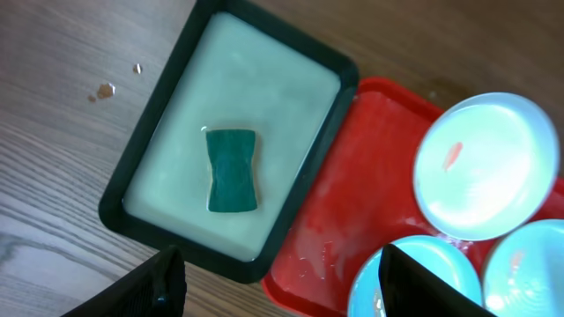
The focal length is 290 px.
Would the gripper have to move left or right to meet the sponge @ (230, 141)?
left
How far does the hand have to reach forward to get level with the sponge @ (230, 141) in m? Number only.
0.208
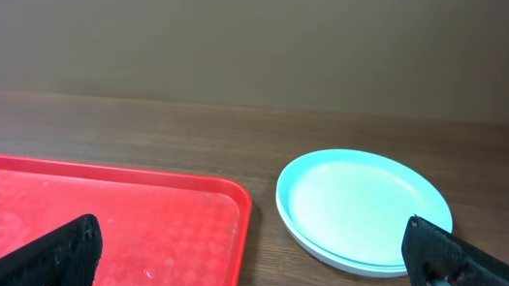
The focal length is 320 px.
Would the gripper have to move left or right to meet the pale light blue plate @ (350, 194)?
right
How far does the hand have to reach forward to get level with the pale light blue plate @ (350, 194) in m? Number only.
0.238
